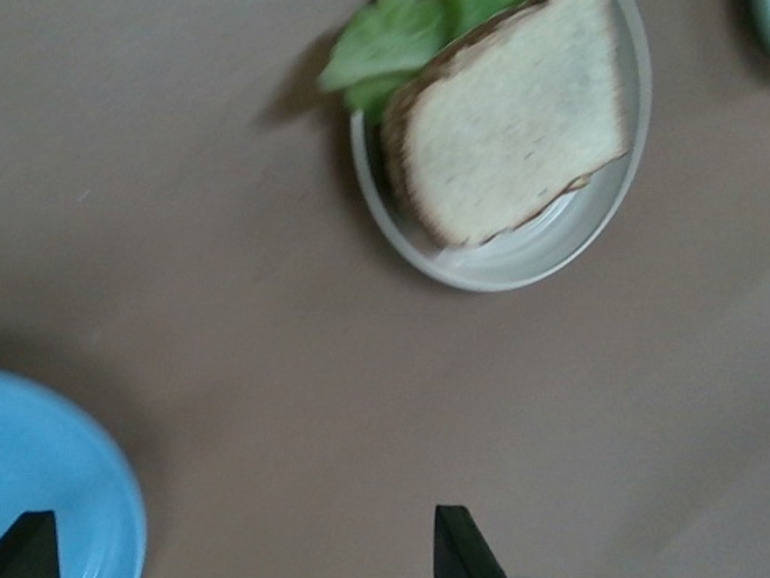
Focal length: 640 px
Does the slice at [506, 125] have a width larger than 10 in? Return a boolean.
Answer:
false
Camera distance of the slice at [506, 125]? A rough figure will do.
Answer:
Roughly 13 in.
